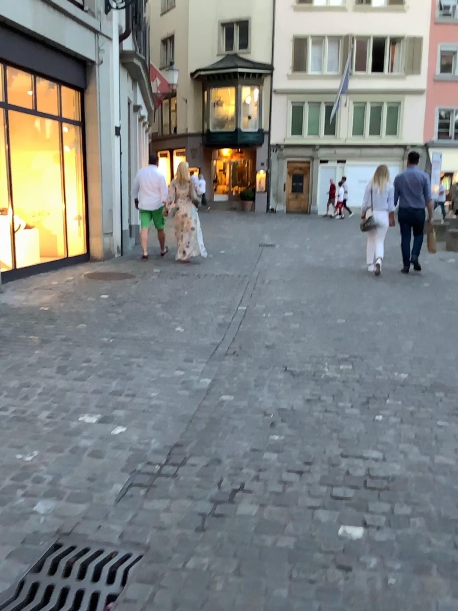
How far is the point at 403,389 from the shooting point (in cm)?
401

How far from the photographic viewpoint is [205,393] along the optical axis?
158 inches

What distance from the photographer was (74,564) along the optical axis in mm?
2256

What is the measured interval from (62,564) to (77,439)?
3.46 ft

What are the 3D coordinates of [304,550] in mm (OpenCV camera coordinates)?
(278, 903, 2277)

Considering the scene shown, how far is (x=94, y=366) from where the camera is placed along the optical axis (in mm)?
4470

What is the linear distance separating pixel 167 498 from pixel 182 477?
192mm

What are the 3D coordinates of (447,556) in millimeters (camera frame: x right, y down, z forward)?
(785, 902, 2215)

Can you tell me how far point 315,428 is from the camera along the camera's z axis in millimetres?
3413

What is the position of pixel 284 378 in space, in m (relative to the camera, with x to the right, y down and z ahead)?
(0.38, 0.51, 4.27)

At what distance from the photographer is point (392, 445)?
3.17 meters

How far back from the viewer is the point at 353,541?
2.32 meters

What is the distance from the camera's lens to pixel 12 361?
177 inches

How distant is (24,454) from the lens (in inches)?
121
